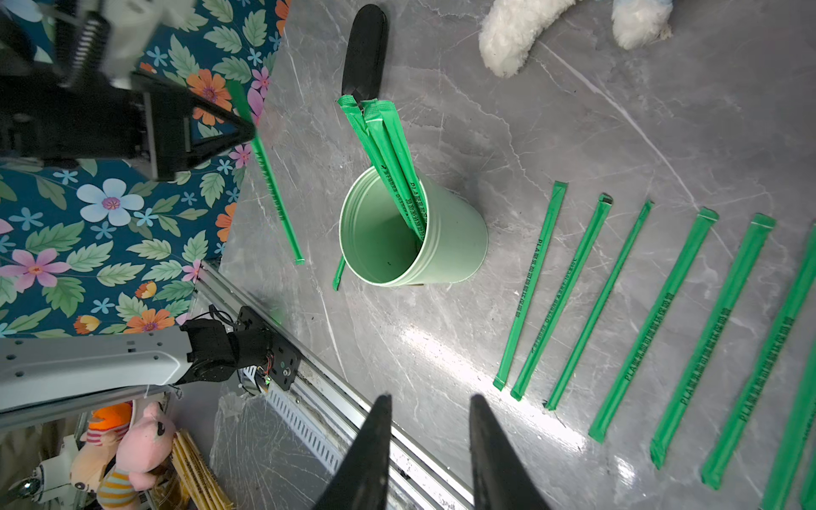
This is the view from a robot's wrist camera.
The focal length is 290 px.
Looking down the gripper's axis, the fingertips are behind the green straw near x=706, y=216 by 190 mm.
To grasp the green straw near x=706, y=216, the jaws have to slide right.
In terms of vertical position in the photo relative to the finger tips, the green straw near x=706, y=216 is further up.
